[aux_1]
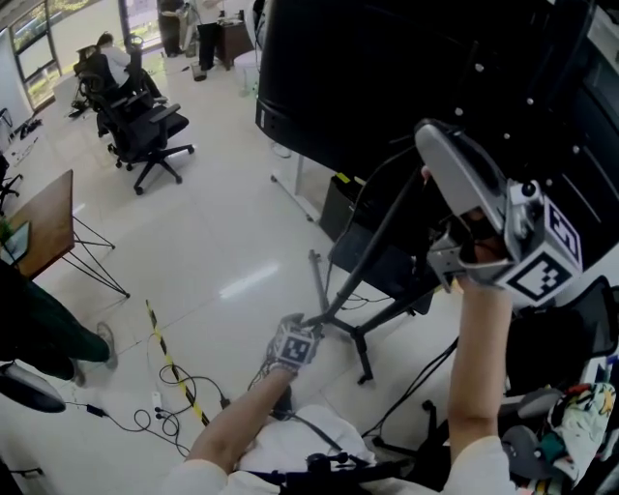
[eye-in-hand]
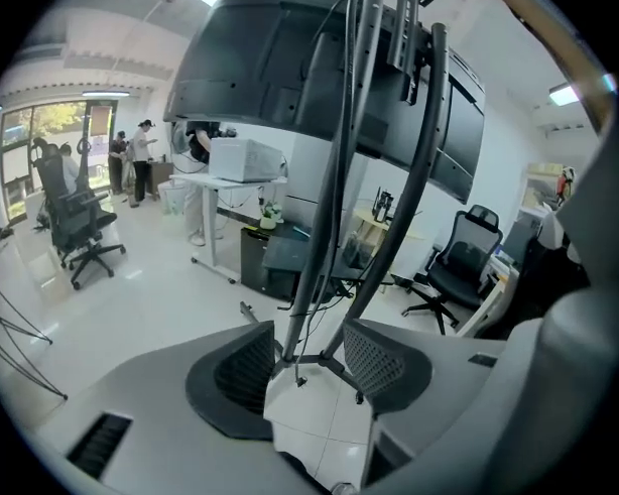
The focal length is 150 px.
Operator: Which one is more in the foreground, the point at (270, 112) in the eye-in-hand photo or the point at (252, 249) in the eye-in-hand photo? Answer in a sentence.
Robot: I'd say the point at (270, 112) in the eye-in-hand photo.
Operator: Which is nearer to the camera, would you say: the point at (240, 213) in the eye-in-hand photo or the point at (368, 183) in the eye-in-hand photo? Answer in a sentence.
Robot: That would be the point at (368, 183) in the eye-in-hand photo.
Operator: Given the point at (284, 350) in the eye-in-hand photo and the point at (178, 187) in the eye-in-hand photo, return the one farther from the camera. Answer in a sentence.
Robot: That's the point at (178, 187) in the eye-in-hand photo.
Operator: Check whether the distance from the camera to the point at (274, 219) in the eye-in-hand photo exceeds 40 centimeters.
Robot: yes
